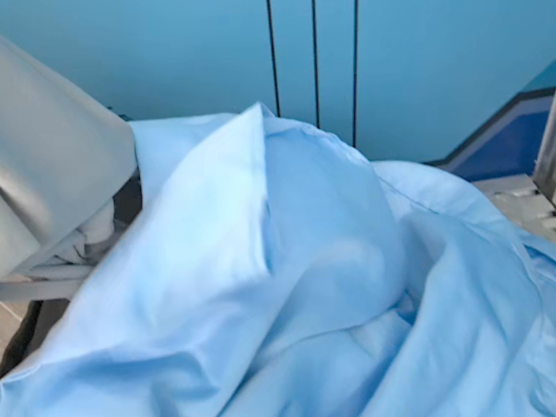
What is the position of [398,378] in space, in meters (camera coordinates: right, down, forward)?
(0.056, 0.082, 0.287)

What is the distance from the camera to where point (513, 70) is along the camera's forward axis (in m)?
0.529

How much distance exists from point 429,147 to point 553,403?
0.294 m

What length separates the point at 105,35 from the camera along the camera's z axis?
1.370 feet

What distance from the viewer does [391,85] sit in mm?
514

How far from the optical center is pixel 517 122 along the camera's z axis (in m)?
0.571

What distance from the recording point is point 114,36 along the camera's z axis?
420 mm

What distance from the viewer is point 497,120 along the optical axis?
56.5cm

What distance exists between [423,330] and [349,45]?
26.7cm

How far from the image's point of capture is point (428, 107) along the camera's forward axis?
1.771ft

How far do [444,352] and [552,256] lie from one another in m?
0.203

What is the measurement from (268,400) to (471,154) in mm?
404

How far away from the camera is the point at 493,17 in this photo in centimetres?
48.9

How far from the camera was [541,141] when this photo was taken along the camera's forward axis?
593 millimetres

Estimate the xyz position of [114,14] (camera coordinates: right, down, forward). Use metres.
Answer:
(-0.144, -0.162, 0.407)

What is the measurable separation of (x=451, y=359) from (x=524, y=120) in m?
0.337

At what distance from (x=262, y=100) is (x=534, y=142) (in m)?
0.283

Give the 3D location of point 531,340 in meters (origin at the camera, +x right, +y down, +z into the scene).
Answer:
(0.138, 0.071, 0.346)
